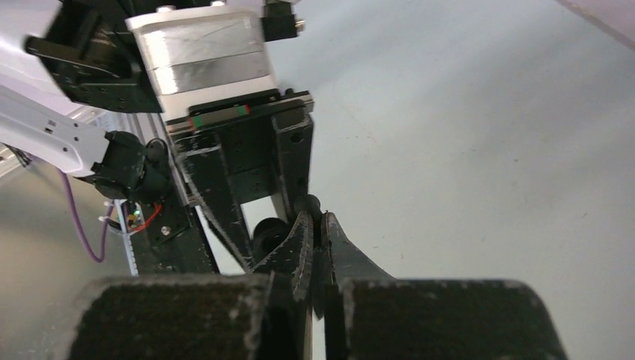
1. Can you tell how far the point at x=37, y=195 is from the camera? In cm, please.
I'd estimate 63 cm.
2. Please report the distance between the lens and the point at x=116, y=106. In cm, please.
Approximately 25 cm.
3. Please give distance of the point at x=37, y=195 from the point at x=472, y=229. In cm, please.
They're about 79 cm apart.
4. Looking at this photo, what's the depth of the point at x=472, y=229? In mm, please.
431 mm or so.
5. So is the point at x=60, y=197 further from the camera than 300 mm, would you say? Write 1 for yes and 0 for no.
1
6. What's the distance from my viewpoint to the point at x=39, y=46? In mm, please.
207 mm, roughly.
